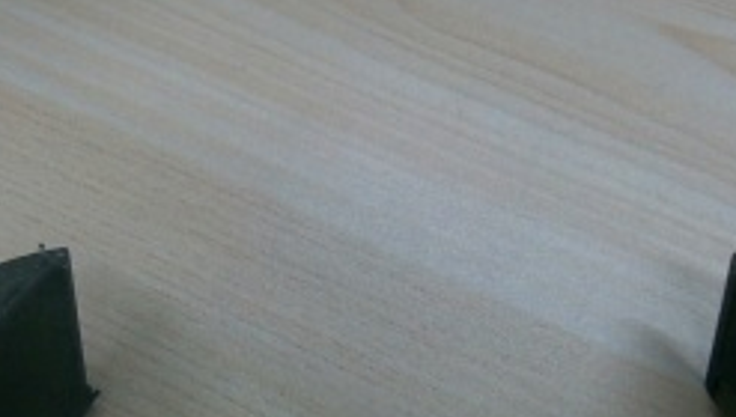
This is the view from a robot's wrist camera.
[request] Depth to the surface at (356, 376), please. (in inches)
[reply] That's 3.8 inches.
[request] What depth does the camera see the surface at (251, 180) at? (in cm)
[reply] Estimated at 11.3 centimetres.
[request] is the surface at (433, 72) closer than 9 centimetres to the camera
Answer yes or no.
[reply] no
